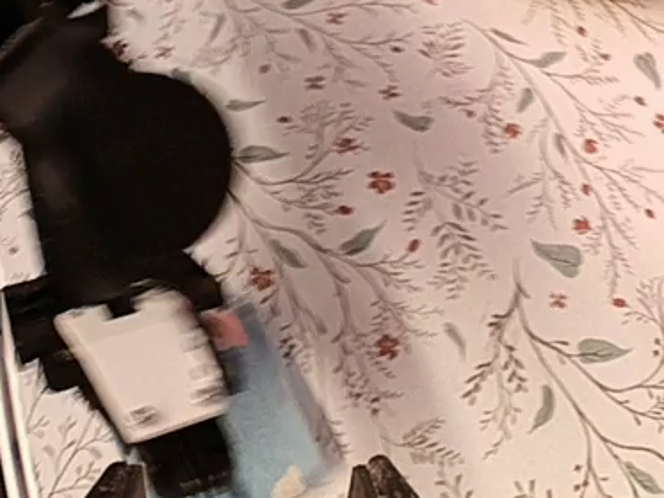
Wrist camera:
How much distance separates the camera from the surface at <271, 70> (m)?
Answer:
0.428
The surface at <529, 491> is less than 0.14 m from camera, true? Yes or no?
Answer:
no
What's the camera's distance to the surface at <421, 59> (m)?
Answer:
0.411
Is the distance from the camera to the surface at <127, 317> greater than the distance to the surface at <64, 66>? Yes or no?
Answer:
yes
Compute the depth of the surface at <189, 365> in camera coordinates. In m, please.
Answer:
0.224
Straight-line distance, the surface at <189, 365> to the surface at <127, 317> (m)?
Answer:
0.040
